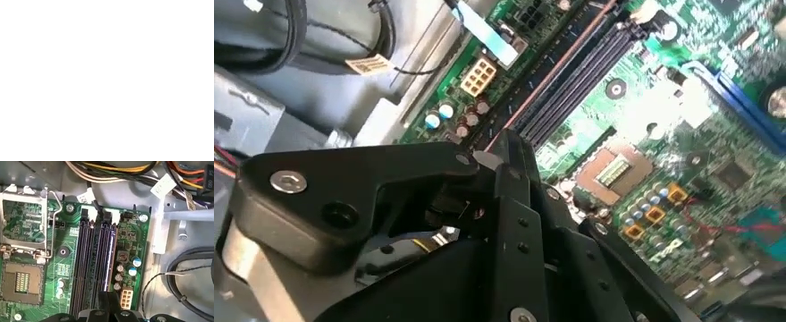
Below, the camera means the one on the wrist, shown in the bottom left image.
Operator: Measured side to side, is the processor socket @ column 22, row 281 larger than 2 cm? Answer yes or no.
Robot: Yes
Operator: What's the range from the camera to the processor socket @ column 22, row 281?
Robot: The camera is 21 cm from the processor socket @ column 22, row 281.
